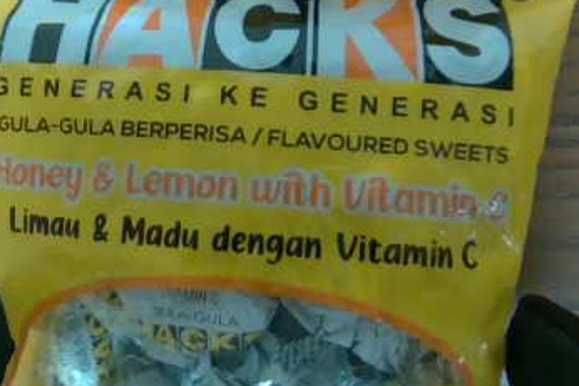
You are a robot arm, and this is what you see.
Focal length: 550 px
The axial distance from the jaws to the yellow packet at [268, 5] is 2.2 centimeters.
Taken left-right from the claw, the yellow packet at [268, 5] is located 0.4 centimeters right.
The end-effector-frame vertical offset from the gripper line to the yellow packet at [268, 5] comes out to 5.1 centimeters up.
